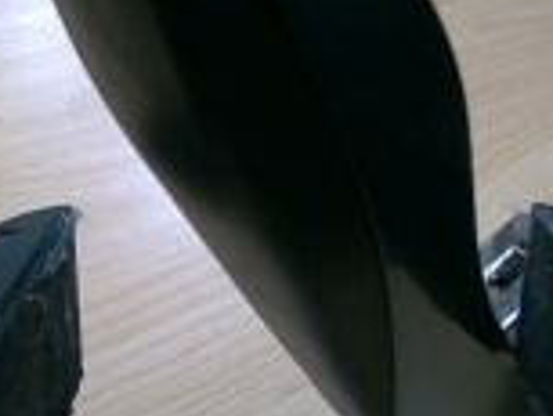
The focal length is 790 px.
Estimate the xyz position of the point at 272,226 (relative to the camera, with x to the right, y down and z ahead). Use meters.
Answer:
(-0.001, 0.002, 0.092)

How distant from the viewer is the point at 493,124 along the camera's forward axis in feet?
1.462

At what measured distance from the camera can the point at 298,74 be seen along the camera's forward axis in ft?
0.214

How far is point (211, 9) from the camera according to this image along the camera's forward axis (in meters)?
0.063

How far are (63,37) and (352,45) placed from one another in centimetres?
45.8

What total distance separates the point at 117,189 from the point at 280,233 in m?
0.290

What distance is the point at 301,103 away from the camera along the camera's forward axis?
0.066m

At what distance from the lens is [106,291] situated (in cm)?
31.8

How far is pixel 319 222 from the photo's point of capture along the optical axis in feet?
0.246

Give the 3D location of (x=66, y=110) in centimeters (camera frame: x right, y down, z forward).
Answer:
(-11.5, -5.3, 42.2)

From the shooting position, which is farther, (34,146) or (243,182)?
(34,146)

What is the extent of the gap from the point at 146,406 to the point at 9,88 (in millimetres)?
237

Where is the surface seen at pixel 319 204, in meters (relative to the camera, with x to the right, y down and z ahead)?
(0.004, 0.000, 0.074)

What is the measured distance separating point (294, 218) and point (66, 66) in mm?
410

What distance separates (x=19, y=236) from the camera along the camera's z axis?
0.303ft

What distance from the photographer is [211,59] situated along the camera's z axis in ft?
0.218

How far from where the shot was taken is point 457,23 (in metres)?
0.550

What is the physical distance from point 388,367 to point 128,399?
204 mm
